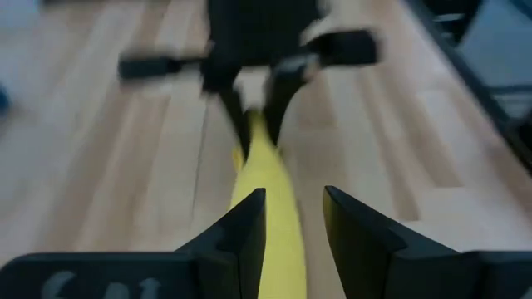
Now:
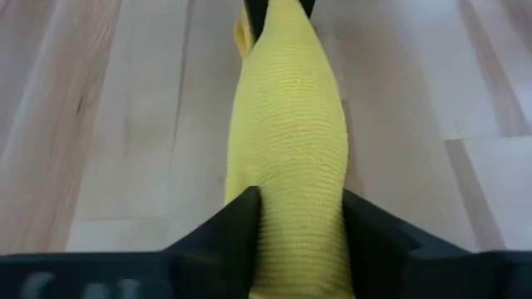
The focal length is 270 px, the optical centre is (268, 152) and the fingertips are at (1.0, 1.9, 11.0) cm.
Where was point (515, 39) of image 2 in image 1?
[412, 155]
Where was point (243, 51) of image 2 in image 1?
[237, 169]
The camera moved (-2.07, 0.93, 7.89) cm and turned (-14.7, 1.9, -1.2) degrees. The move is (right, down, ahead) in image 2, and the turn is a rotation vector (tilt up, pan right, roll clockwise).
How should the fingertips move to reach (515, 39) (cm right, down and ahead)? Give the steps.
Match in image 1: (412, 155)
Lens distortion: small
With the camera's turn undone = (412, 155) rotated by (14.7, -1.9, 1.2) degrees = (405, 88)
Disparity in x = 405 - 515 = -110 px
Pixels from centre = 405 - 268 = 137 px
Depth = (focal length * move right - pixels from centre * move ahead) / disparity = (270 * (-2.07) - 137 * 7.89) / (-110) = (-558.9 - 1080.93) / (-110) = -1639.83 / (-110) = 14.9 cm
Right of the camera ≈ 13.8 cm
Down from the camera ≈ -6.3 cm
Offset = (right, down, depth) - fingertips = (13.8, -6.3, 14.9) - (1.0, 1.9, 11.0) = (12.8, -8.2, 3.9) cm
Between the fingers? no
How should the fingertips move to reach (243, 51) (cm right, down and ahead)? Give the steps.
Match in image 1: (237, 169)
Lens distortion: small
With the camera's turn undone = (237, 169) rotated by (14.7, -1.9, 1.2) degrees = (228, 98)
Disparity in y = 98 - 51 = 47 px
Pixels from centre = 98 - 152 = -54 px
Depth = (focal length * move down - pixels from centre * move ahead) / disparity = (270 * 0.93 - (-54) * 7.89) / 47 = (251.1 - (-426.06)) / 47 = 677.16 / 47 = 14.4 cm
Right of the camera = (x - centre x) * depth / focal length = (243 - 268) * 14.4 / 270 = -1.3 cm
Down from the camera = (y - centre y) * depth / focal length = (51 - 152) * 14.4 / 270 = -5.4 cm
Offset = (right, down, depth) - fingertips = (-1.3, -5.4, 14.4) - (1.0, 1.9, 11.0) = (-2.3, -7.3, 3.4) cm
Between the fingers? no
